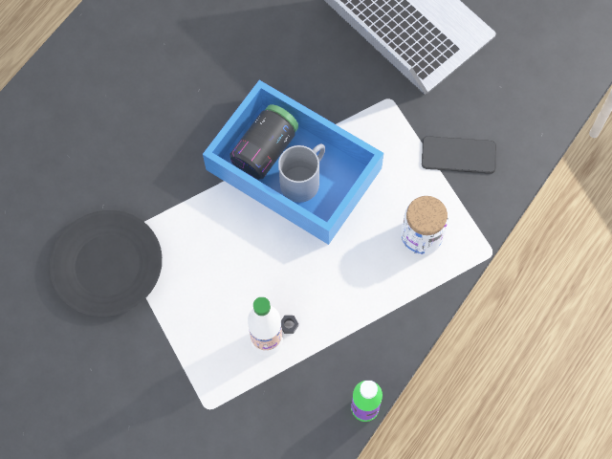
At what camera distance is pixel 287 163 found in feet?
7.291

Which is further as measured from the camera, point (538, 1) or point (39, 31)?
point (39, 31)

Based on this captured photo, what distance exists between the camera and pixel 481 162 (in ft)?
7.422

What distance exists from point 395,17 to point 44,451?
1.150 meters

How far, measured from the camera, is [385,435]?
292.8 centimetres

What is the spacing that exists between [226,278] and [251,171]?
22.1 centimetres

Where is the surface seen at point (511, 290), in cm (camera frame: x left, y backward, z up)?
(-56.9, -307.2, -16.9)

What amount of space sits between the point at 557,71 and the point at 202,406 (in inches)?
40.27

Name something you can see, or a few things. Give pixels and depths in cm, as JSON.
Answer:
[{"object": "jar", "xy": [264, 142], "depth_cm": 219.8}, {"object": "mug", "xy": [300, 172], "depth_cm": 225.8}]

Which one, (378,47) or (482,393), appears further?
(482,393)

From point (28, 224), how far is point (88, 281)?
0.180 m

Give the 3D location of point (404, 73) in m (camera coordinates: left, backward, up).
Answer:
(-0.204, -2.281, 0.322)

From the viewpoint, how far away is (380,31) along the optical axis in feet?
7.781

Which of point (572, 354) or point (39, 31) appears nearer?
point (572, 354)

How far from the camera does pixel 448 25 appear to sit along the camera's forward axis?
2376 mm

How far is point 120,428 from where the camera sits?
81.81 inches

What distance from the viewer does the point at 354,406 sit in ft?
6.628

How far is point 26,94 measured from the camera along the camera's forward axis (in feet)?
7.670
